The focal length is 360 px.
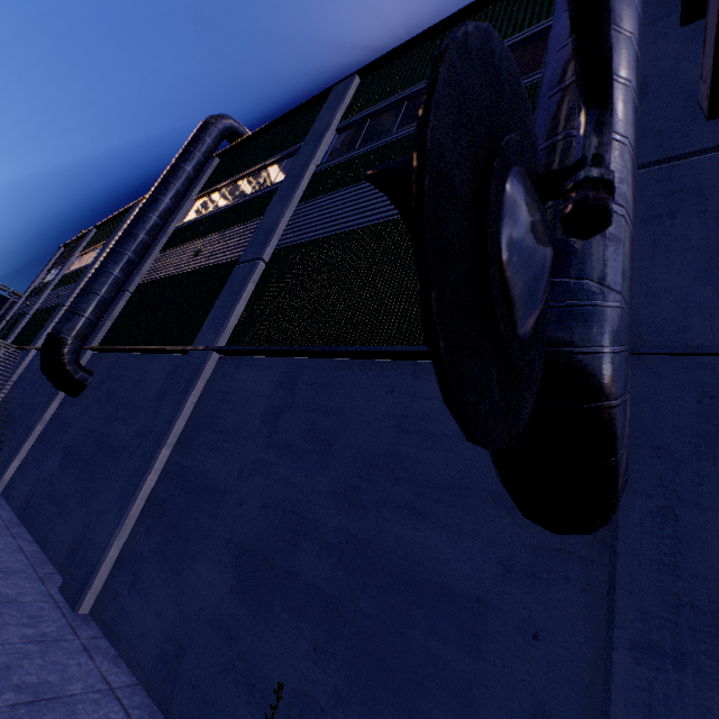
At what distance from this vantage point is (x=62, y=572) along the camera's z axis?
23.0ft

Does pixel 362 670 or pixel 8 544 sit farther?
pixel 8 544

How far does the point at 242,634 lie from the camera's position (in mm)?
4293

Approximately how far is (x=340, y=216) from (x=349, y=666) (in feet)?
24.7

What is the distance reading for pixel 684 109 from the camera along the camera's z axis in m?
4.26

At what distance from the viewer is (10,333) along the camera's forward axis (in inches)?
912

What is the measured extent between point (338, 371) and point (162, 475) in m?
4.11

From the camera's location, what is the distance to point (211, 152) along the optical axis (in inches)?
571

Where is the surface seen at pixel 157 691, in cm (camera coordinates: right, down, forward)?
(-254, 419, 454)

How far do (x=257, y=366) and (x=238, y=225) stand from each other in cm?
622

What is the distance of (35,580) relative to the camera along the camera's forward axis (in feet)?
21.2

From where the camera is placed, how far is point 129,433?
27.2 feet

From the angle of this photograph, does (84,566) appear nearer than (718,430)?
No

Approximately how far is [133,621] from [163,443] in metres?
2.81

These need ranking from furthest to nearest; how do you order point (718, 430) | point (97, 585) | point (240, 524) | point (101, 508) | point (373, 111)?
point (373, 111) → point (101, 508) → point (97, 585) → point (240, 524) → point (718, 430)

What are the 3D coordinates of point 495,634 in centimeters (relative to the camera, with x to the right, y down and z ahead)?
(115, 231, 303)

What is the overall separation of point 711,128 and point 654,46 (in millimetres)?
2115

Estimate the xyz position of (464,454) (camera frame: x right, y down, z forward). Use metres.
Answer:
(1.14, 1.03, 3.90)

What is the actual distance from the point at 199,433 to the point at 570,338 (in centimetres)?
641

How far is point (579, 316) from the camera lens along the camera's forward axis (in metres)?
2.45

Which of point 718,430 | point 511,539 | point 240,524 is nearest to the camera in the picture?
point 718,430

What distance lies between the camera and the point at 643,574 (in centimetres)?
258

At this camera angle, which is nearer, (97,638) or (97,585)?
(97,638)
